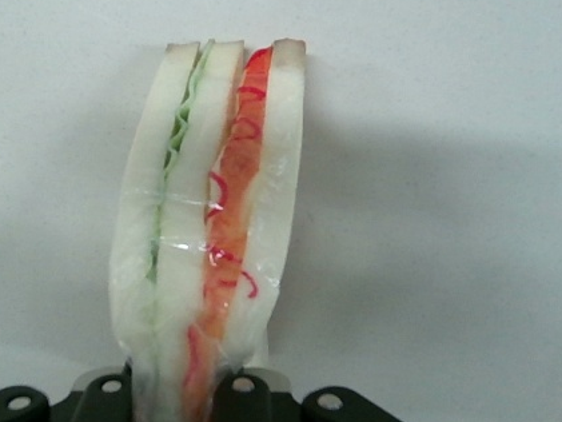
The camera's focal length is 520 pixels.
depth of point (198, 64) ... 16.5 cm
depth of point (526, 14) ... 19.2 cm
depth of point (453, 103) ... 20.1 cm
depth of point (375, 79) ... 19.7 cm
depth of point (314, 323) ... 22.8 cm
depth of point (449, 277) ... 22.4 cm
